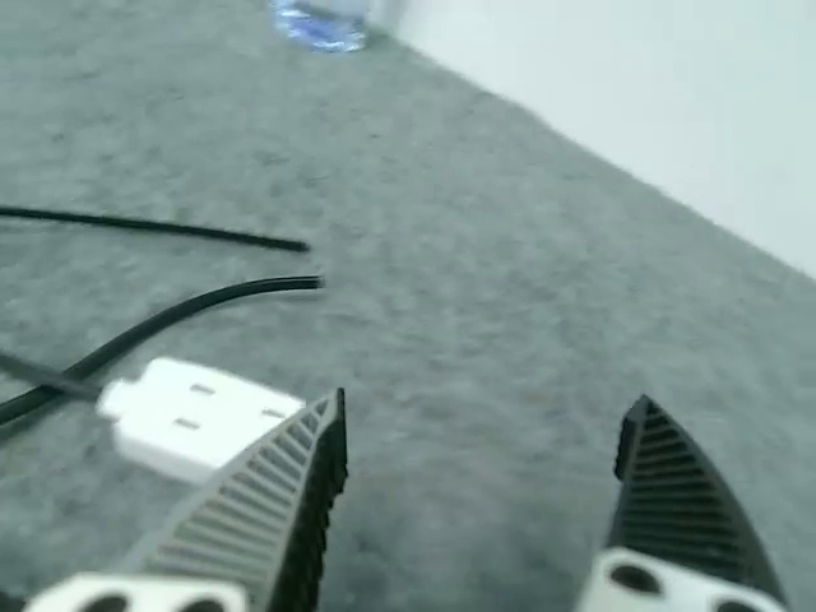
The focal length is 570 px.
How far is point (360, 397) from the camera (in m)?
0.210
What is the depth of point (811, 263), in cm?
40.0
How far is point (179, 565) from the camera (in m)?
0.078
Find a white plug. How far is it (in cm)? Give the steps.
Pixel: (182, 420)
Edges: (175, 477), (213, 368)
Span in the image = sqrt((213 - 175)^2 + (477 - 368)^2) = 115 px
Physical span ≈ 3.3 cm
Depth = focal length * physical span / span in the image = 570 * 3.3 / 115 = 16.4 cm
